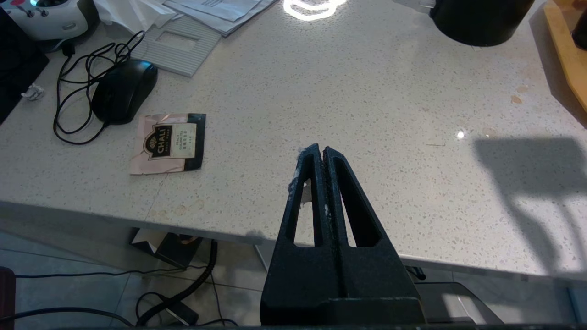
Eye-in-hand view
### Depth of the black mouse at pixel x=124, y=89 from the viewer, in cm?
40.6 cm

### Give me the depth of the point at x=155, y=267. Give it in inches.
38.9 in

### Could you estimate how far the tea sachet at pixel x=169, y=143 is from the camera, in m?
0.383 m

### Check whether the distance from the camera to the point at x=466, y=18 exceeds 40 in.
No

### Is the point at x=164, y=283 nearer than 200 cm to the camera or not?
Yes

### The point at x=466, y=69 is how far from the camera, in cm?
45.6 cm

